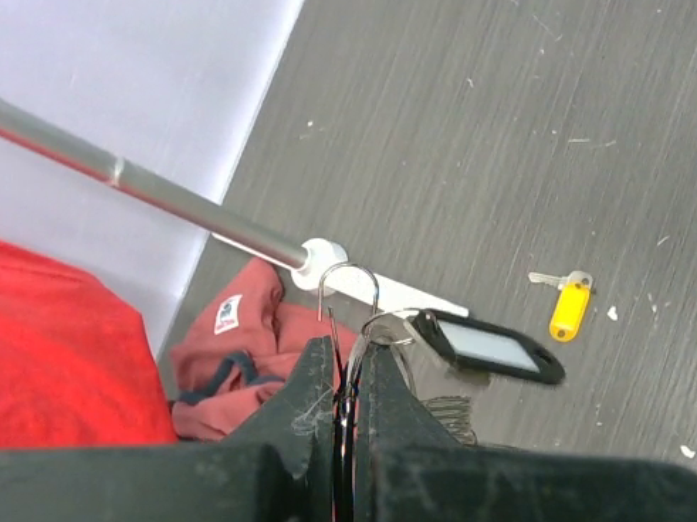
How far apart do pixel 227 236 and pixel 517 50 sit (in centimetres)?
32.5

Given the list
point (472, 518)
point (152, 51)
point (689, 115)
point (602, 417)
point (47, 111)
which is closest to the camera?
point (472, 518)

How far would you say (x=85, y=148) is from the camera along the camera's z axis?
0.382 meters

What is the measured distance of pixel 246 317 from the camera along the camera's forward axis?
23.40 inches

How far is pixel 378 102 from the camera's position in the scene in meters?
0.629

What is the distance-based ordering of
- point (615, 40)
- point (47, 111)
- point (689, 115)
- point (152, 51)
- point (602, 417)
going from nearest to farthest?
point (602, 417) < point (689, 115) < point (615, 40) < point (47, 111) < point (152, 51)

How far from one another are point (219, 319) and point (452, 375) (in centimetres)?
27.8

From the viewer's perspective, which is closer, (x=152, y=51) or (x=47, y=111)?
(x=47, y=111)

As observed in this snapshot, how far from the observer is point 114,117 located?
2.143ft

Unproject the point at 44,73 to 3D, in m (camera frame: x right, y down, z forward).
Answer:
(-0.319, -0.197, 0.592)

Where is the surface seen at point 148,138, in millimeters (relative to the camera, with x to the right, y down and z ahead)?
(-244, -149, 688)

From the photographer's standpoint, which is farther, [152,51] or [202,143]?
[202,143]

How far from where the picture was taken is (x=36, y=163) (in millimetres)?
604

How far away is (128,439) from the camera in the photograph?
16.82 inches

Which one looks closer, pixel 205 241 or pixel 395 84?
pixel 395 84

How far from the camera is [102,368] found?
45.0 centimetres

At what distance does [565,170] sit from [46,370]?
0.445m

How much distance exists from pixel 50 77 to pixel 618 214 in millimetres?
574

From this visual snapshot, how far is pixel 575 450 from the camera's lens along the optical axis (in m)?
0.401

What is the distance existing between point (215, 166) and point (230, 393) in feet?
1.173

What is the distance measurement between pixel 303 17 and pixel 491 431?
1.938 feet

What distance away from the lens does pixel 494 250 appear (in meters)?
0.489

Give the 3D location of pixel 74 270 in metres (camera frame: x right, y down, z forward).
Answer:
(-0.260, 0.009, 0.527)
